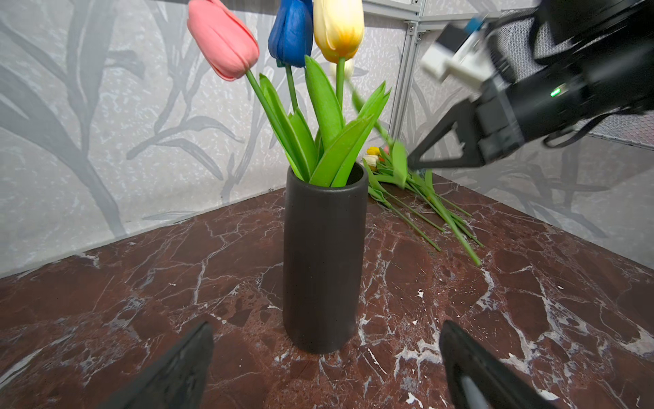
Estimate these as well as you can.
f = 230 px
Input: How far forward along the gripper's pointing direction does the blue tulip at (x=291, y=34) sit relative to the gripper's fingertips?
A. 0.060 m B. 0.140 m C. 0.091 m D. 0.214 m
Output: B.
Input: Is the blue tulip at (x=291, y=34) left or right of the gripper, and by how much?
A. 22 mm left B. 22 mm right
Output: A.
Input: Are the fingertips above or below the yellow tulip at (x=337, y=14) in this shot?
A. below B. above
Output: A.
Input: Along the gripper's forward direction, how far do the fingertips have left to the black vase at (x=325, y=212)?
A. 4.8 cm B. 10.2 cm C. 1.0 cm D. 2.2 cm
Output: B.
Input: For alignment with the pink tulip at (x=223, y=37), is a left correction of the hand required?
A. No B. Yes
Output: B.
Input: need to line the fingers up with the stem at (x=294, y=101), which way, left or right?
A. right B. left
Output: B.
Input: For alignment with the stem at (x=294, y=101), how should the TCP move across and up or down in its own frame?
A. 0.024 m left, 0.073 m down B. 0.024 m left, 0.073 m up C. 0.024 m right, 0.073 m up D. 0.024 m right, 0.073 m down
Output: B.
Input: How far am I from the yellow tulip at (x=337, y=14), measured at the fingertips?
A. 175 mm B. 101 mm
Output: A.
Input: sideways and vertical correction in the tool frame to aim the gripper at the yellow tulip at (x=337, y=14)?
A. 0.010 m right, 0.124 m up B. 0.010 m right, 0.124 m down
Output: A.
